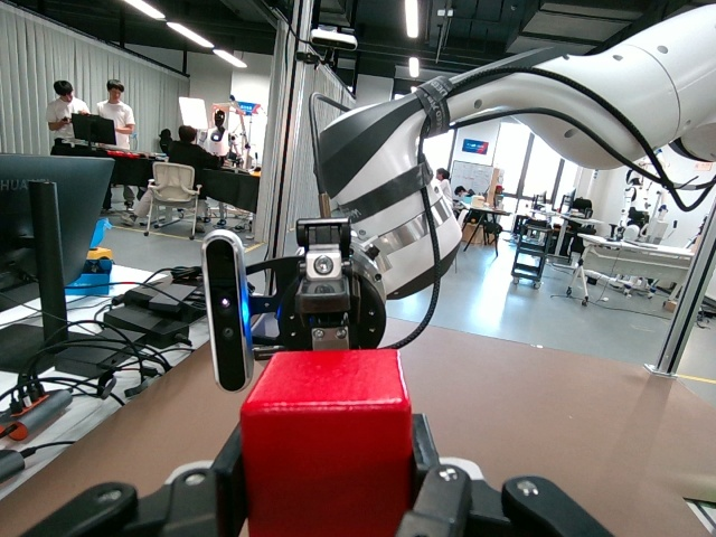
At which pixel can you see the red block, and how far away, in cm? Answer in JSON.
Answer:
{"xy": [326, 449], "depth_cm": 12.7}

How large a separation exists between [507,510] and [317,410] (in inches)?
2.21

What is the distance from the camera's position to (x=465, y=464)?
129mm

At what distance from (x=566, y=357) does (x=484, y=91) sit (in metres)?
1.088

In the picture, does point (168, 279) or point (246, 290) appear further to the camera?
point (168, 279)

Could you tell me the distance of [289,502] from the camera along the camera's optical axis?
0.129 meters

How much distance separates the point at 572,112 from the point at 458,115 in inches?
4.17

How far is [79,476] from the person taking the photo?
57.2 cm

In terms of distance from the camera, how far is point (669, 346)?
122.9 centimetres

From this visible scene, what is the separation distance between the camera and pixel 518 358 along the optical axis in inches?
47.78

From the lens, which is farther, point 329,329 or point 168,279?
point 168,279

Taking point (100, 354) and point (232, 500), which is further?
point (100, 354)

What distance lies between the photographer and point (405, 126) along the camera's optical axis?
0.394 meters

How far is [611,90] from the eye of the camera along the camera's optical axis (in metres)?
0.398

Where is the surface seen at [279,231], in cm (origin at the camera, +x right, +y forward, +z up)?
(-25.4, 134.0, 13.1)

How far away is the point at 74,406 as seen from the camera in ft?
2.332

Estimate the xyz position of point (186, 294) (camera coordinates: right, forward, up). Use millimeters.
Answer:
(-454, 1119, -55)

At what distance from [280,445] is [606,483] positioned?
0.795 metres
